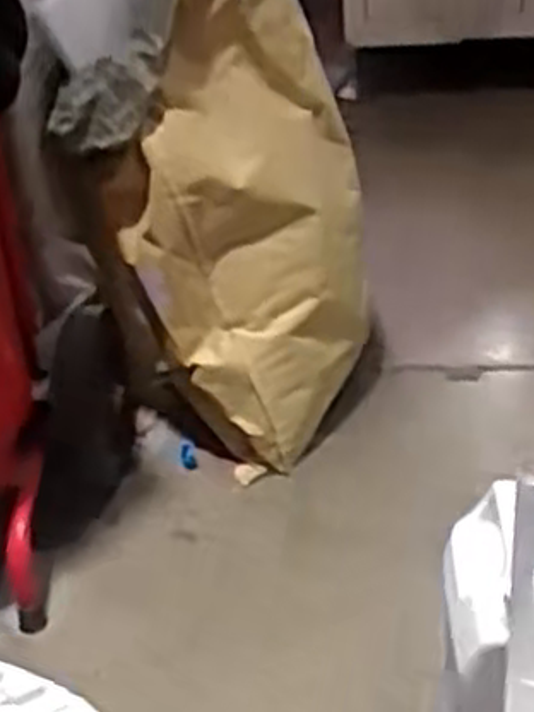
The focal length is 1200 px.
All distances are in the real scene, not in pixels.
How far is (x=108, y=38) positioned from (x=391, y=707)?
774 mm

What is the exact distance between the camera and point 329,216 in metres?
1.430

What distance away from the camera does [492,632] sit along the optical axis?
949 millimetres

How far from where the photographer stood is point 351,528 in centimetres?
140.8

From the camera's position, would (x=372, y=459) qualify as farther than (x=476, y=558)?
Yes

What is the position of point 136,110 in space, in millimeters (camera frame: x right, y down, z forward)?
(-138, -261, 1350)

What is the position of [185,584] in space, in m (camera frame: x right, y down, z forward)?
(-0.091, 0.255, 1.330)

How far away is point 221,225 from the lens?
4.553 feet

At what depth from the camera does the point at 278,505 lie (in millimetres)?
1433

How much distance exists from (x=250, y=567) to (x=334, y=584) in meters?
0.099

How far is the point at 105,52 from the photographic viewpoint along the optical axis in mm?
1371

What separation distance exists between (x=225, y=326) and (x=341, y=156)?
9.64 inches

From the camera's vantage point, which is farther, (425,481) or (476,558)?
(425,481)

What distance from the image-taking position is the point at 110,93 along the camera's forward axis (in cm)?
134.8

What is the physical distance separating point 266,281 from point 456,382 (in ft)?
1.073

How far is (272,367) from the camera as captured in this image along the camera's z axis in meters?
1.424

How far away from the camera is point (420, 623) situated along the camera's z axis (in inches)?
49.38

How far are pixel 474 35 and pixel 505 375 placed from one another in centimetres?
95.4

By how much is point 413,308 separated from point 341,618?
63.9 cm

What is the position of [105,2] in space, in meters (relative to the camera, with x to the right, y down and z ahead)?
(-0.170, -0.375, 1.362)
